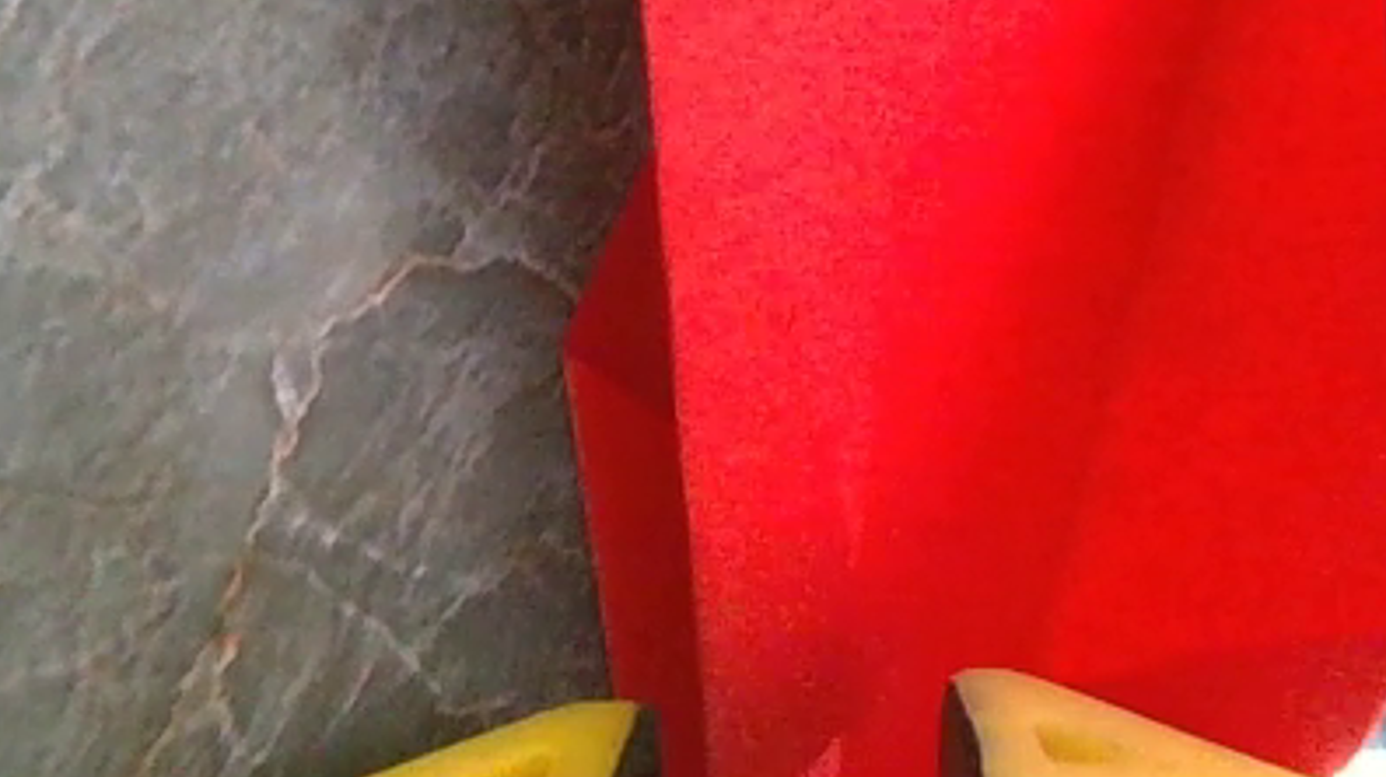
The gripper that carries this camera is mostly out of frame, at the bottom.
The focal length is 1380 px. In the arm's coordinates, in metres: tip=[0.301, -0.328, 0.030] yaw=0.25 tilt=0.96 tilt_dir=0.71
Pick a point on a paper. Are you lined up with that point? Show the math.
Paper: pixel (992, 348)
Spot straight below the gripper: (760, 733)
Offset right in the image ≈ 0.024 m
Offset up in the image ≈ 0.025 m
Image right, in the arm's axes = (cos(yaw), sin(yaw)) = (cos(0.25), sin(0.25)) = (0.969, 0.247)
Image up, in the arm's axes = (-sin(yaw), cos(yaw)) = (-0.247, 0.969)
Move = offset right × image right + offset up × image up = 0.024 × (0.969, 0.247) + 0.025 × (-0.247, 0.969) = (0.017, 0.030) m
New position = tip + move = (0.301, -0.328) + (0.017, 0.030) = (0.318, -0.298) m
Distance to move = √(0.017² + 0.030²) = 0.034 m
Lined up (within 0.02 m)? 0.034 ≥ 0.02, so no
